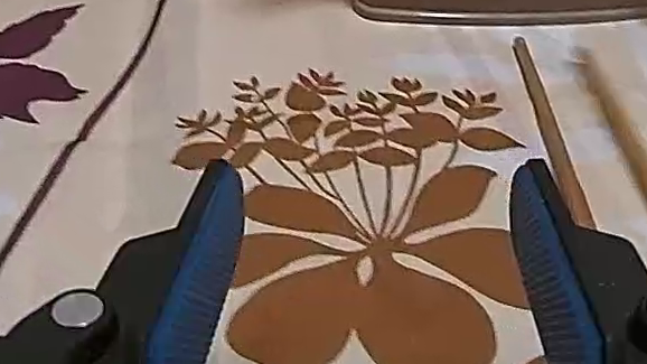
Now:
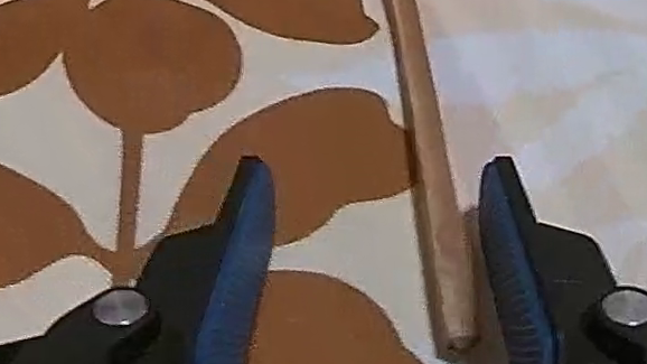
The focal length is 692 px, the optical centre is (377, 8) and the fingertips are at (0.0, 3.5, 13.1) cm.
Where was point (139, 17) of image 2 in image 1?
[404, 292]
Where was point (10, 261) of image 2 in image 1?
out of view
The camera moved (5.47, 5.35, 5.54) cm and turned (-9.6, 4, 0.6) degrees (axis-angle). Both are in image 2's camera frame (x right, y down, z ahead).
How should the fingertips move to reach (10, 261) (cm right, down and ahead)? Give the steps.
Match in image 1: out of view, so can't triangulate
Estimated depth ≈ 11.1 cm
Right of the camera ≈ -6.9 cm
Down from the camera ≈ 4.8 cm
Offset = (right, down, depth) − fingertips = (-6.9, 4.8, 11.1) − (0.0, 3.5, 13.1) = (-6.9, 1.3, -2.0) cm
Would the fingertips close on that exact spot? no
